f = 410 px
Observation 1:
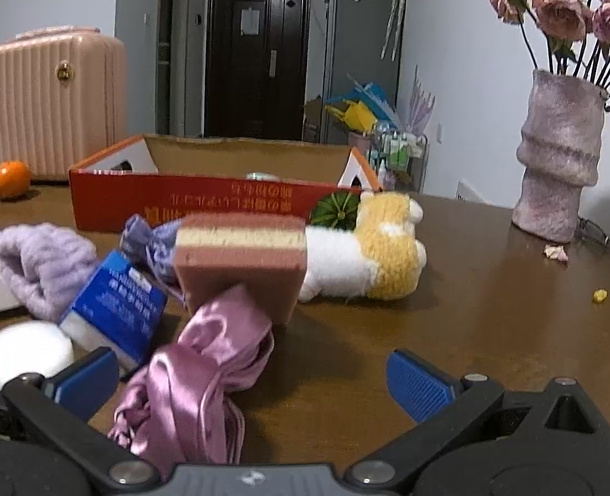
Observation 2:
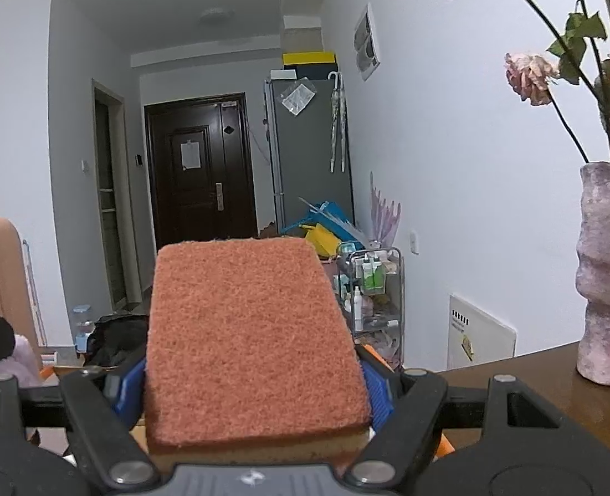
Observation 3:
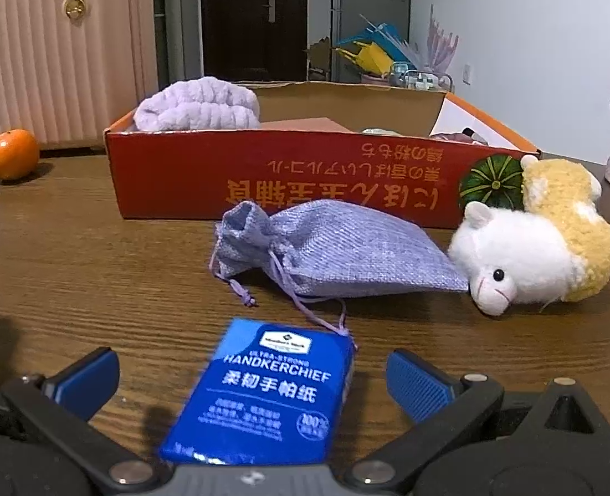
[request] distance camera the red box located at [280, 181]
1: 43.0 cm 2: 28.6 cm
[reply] 2
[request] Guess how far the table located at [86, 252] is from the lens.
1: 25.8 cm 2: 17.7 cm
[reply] 1
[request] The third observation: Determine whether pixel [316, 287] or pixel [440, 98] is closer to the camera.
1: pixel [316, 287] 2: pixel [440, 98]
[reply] 1
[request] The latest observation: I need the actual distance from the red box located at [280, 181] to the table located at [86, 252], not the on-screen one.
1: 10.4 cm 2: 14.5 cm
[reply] 2
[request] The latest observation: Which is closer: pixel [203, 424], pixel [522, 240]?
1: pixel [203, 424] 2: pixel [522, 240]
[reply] 1
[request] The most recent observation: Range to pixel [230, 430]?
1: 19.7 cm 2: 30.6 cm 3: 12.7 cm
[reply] 3
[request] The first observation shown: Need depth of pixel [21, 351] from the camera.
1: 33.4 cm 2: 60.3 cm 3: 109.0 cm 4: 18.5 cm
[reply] 4
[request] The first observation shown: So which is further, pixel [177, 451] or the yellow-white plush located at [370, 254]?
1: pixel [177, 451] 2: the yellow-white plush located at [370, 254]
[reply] 2
